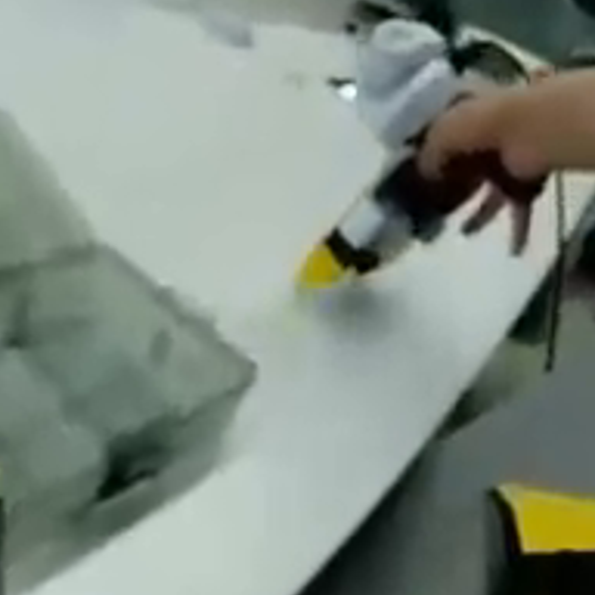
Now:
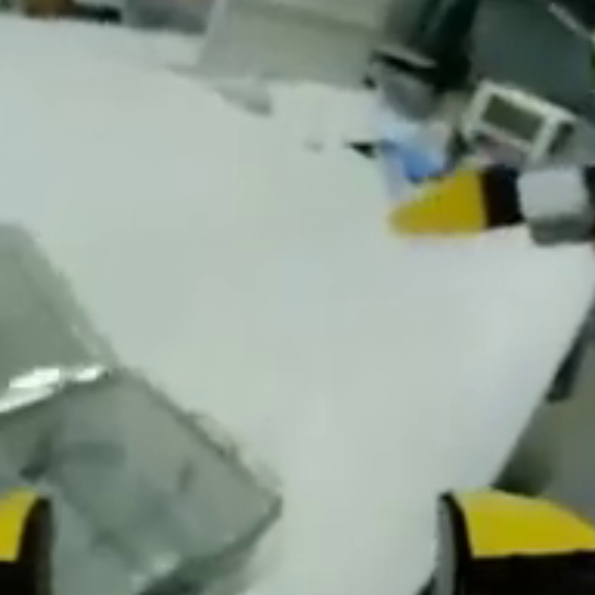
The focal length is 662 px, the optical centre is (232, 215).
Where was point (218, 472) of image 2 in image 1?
[192, 341]
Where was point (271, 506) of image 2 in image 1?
[245, 372]
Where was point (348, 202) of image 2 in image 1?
[326, 130]
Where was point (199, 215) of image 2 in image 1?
[179, 129]
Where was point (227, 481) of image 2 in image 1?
[201, 349]
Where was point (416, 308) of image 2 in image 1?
hidden
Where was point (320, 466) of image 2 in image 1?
[294, 356]
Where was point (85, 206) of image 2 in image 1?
[67, 114]
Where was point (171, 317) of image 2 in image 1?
[150, 215]
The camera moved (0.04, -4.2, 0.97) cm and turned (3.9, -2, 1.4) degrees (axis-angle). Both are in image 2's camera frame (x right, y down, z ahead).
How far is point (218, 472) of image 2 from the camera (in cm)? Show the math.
Same point in image 1: (192, 341)
Lens distortion: too large to triangulate
Depth by eye: about 31.0 cm
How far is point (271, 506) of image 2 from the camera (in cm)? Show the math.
Same point in image 1: (245, 372)
Lens distortion: too large to triangulate
Depth by eye: about 28.9 cm
